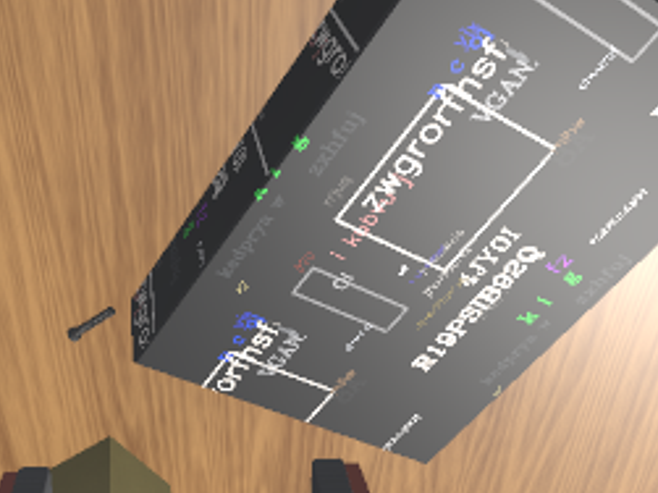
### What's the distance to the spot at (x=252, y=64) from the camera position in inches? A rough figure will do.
about 8 in

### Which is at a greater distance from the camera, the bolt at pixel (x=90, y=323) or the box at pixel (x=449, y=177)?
the bolt

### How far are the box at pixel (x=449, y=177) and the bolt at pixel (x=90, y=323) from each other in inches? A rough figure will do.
about 5 in

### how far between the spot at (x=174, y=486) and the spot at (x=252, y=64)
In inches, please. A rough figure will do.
about 7 in

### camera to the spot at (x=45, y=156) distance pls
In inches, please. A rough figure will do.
about 8 in

